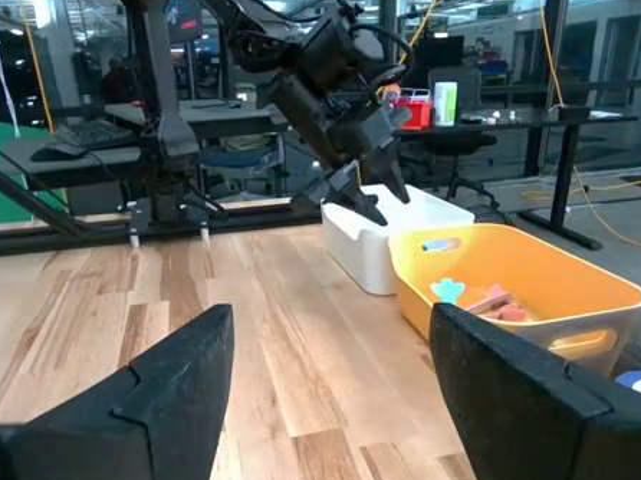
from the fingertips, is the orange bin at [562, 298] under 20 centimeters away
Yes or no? no
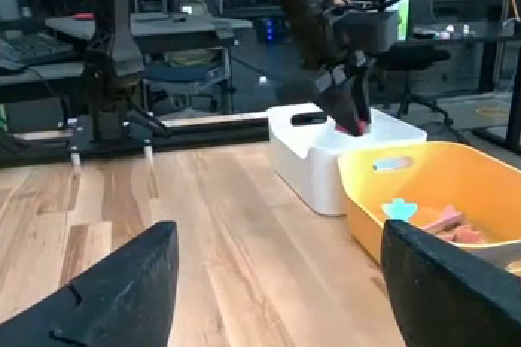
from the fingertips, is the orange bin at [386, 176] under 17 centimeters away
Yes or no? no
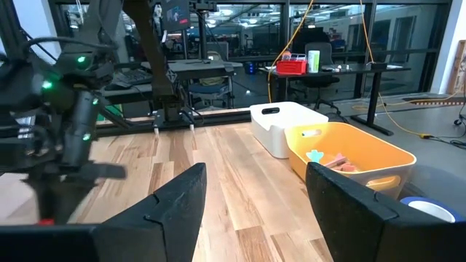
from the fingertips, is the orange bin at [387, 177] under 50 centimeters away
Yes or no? yes
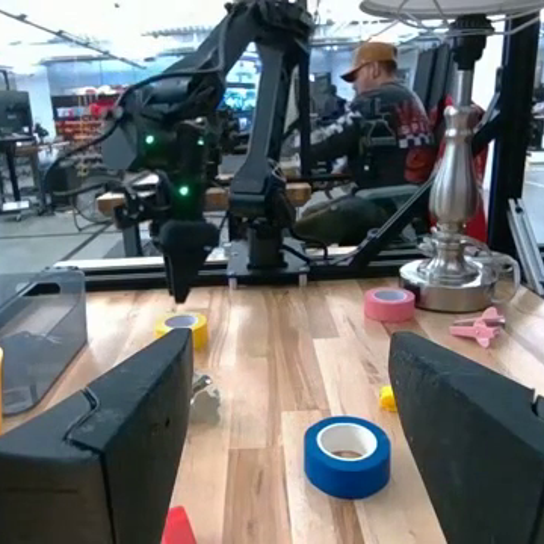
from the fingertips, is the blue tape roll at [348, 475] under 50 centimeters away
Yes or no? yes
